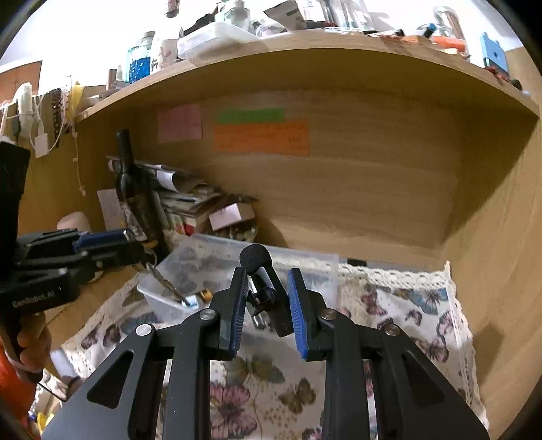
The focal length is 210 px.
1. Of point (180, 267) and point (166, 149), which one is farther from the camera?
Point (166, 149)
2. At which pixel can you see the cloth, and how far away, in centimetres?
(406, 304), 28 centimetres
